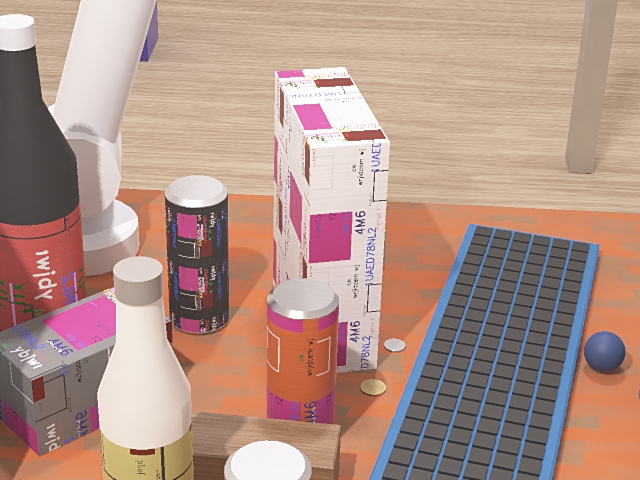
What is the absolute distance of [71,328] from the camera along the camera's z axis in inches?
40.05

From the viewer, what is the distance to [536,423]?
1019 mm

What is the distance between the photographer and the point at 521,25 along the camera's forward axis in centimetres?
425.7

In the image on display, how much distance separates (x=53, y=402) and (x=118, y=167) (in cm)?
27.1

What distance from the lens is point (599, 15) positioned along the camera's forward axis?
312.5 centimetres

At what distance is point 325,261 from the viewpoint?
1039mm

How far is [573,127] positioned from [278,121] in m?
2.293

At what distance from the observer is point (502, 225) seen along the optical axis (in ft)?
4.354

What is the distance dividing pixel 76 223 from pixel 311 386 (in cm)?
23.2

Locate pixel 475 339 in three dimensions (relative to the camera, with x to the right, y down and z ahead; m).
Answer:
(0.133, 0.085, 1.118)

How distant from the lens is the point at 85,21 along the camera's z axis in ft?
3.694

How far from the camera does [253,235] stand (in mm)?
1296

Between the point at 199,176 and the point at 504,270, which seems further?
the point at 504,270

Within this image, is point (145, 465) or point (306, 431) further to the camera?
point (306, 431)

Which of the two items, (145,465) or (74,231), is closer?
(145,465)

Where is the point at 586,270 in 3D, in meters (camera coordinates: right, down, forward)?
(0.251, 0.029, 1.227)

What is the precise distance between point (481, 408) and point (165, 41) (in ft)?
10.390
